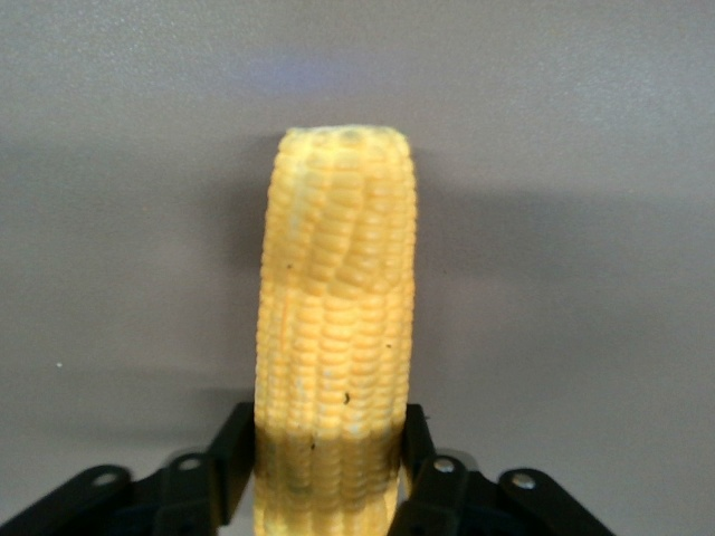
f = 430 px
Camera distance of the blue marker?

I don't see any blue marker in this image.

